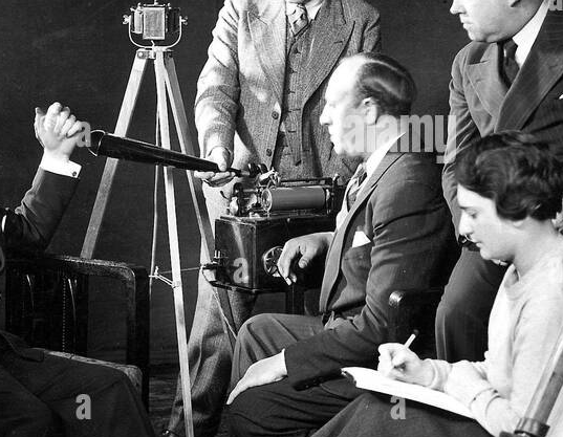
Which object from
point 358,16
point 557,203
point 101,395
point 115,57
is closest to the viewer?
point 557,203

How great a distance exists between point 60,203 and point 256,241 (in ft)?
1.90

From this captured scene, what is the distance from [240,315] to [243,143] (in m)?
0.64

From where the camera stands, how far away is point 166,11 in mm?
4140

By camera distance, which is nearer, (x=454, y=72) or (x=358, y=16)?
(x=454, y=72)

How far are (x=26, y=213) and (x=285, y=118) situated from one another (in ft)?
3.43

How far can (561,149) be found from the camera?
324 centimetres

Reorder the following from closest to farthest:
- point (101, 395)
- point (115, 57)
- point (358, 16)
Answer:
point (101, 395)
point (358, 16)
point (115, 57)

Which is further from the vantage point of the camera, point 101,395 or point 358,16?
point 358,16

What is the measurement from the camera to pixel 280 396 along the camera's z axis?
11.3ft

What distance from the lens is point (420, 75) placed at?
5552 mm

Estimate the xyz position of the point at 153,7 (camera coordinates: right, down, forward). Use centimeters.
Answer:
(-40, -67, 415)

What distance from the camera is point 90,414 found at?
3.43 metres

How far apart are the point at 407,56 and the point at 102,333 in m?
1.74

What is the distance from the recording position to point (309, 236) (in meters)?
3.93

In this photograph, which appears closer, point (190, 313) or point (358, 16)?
point (358, 16)

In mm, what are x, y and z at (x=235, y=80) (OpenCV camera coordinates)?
(-160, -484, 4565)

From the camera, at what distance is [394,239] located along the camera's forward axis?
3.49 meters

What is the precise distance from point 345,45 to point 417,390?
182cm

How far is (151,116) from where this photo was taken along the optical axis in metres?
5.33

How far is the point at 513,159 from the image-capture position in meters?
2.80

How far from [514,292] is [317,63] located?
5.77 ft

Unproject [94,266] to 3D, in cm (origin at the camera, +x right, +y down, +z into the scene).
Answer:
(-53, 14, 376)
